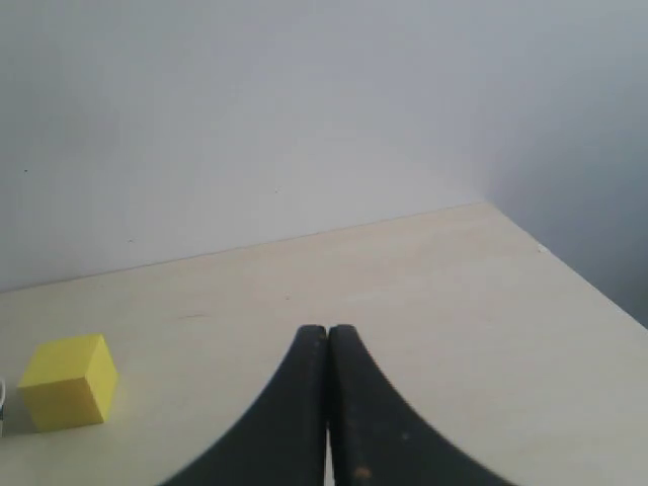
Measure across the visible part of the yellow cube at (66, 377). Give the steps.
Real size ≈ 8.1 cm
Endpoints: (60, 339), (75, 426)
Size in pixels = √((75 − 60)² + (426 − 339)²) = 88 px
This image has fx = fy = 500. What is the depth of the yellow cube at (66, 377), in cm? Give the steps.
Distance from the camera = focal length × real size ÷ size in pixels = 500 × 8.1 ÷ 88 = 46.0 cm
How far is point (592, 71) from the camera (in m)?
0.717
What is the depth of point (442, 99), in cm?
68.7
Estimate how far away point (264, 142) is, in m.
0.660
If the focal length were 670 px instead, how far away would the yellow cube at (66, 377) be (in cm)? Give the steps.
Distance from the camera = focal length × real size ÷ size in pixels = 670 × 8.1 ÷ 88 = 61.7 cm
